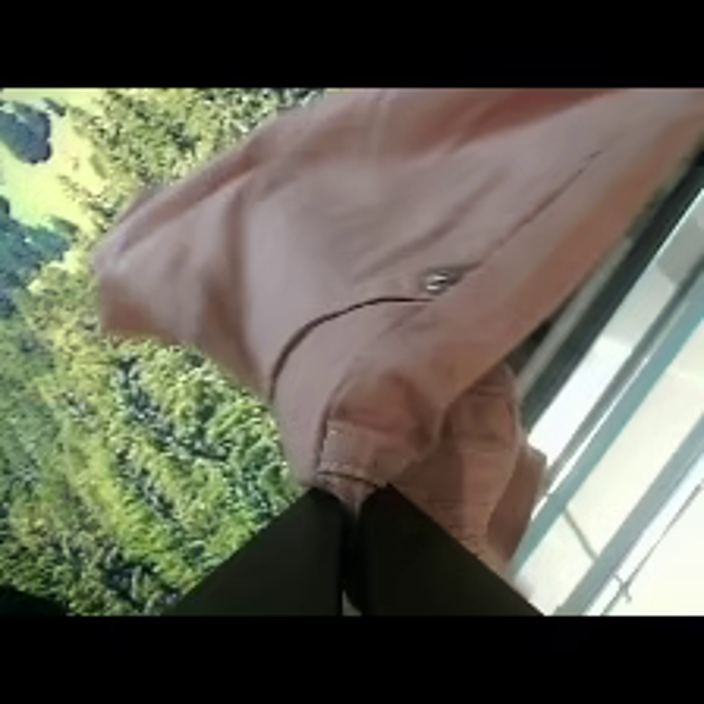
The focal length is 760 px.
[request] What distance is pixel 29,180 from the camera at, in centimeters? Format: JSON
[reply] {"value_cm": 52.3}
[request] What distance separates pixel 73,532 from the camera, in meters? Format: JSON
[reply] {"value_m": 0.534}
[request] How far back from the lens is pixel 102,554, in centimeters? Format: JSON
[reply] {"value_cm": 53.2}
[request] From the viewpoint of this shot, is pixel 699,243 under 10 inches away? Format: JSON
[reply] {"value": false}
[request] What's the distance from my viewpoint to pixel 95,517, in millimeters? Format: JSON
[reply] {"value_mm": 532}
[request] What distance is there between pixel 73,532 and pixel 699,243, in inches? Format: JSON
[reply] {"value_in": 18.8}
